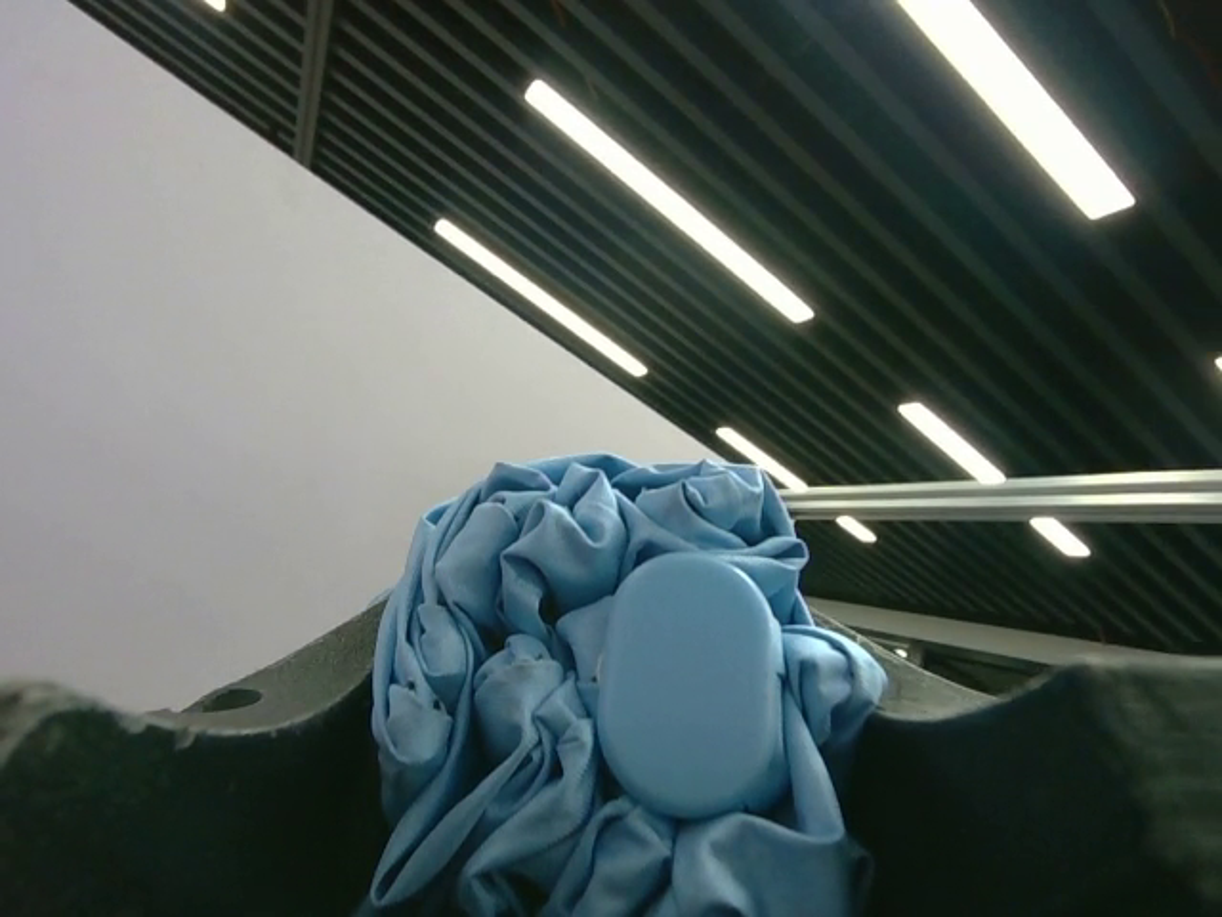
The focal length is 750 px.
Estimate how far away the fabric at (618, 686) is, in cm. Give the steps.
Actual size ≈ 5.2 cm
Edges: (373, 680), (880, 693)
Apparent size = sqrt((880 - 373)^2 + (693 - 680)^2) = 507 px
Depth = focal length * actual size / apparent size = 750 * 5.2 / 507 = 7.7 cm
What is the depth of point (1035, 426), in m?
2.324
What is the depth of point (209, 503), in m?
0.700
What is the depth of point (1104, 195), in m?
1.506
